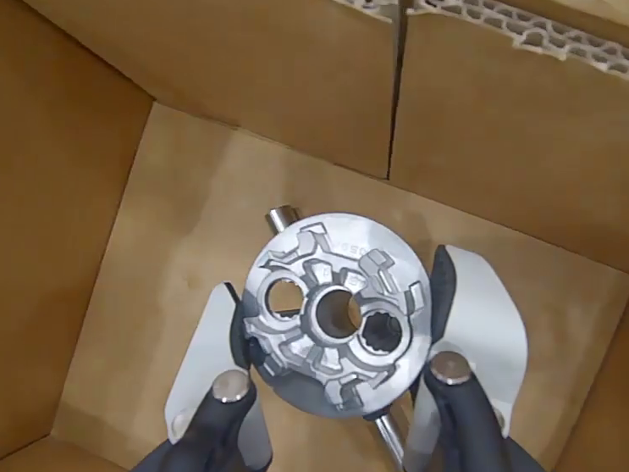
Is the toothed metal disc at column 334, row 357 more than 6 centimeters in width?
nope
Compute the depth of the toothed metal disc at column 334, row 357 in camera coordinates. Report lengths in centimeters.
I'd say 9.9 centimeters.
